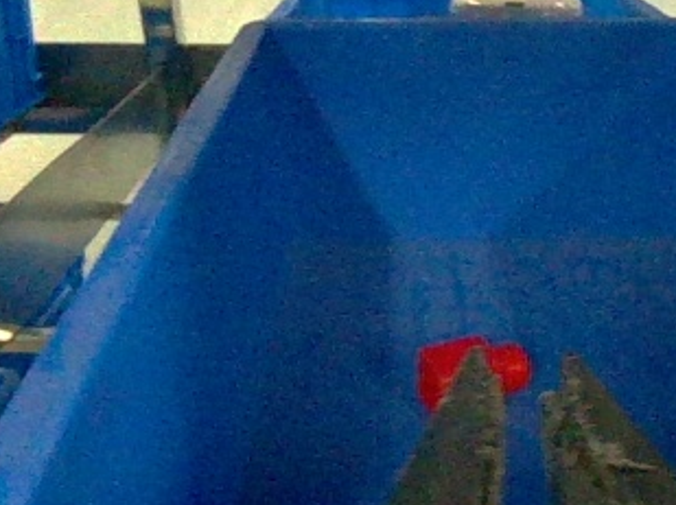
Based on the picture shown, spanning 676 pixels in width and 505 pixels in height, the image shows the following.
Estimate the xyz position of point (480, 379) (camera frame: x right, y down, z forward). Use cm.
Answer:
(1.5, 1.3, 9.1)

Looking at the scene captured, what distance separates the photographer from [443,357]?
0.48m

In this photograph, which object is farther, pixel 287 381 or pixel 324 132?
pixel 324 132

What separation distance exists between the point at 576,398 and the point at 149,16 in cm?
98.0

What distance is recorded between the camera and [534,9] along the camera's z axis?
81.6 centimetres

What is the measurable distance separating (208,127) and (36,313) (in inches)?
13.46

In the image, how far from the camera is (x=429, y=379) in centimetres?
47.7

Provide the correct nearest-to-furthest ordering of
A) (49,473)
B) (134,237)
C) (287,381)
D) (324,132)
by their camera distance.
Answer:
1. (49,473)
2. (134,237)
3. (287,381)
4. (324,132)

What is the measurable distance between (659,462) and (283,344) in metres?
0.48

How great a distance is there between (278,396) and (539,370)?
6.00 inches

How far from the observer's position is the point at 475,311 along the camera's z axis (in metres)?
0.57

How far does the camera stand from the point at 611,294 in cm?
58.5

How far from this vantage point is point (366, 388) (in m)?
0.51

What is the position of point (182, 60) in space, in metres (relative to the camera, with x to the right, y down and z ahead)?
(-0.178, -0.224, 1.029)

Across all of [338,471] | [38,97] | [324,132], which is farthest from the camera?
[38,97]

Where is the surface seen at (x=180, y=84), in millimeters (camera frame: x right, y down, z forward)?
(-183, -199, 1045)

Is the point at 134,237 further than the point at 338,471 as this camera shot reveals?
No

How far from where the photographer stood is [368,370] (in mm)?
526

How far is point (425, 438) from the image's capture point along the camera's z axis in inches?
3.26

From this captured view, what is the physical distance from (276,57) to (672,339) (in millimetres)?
316

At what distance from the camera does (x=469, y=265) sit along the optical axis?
0.62 m

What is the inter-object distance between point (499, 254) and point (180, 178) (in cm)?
33.2

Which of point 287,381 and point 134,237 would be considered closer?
point 134,237
